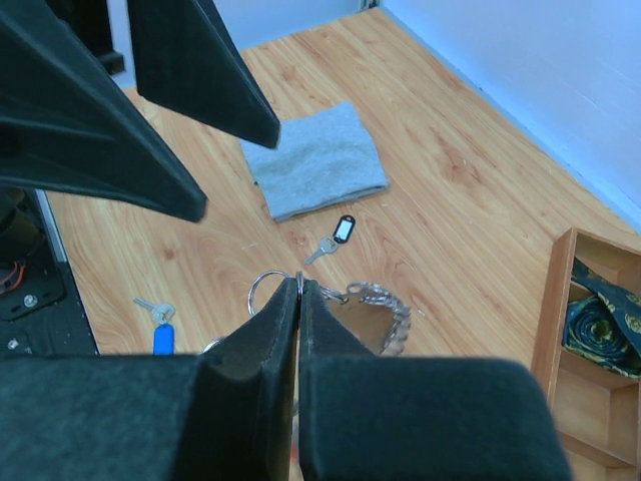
**Tell me the move, in the camera's own directions (left/right, up/down, forward/back), that brings the grey cloth square near x=324, y=164 to where the small key near x=328, y=246 is. [meters]**
0.005 right / 0.114 down / 0.029 back

**With fingers that open to 0.095m, is the grey cloth square too wide for the gripper to close around it? Yes or no?**
Yes.

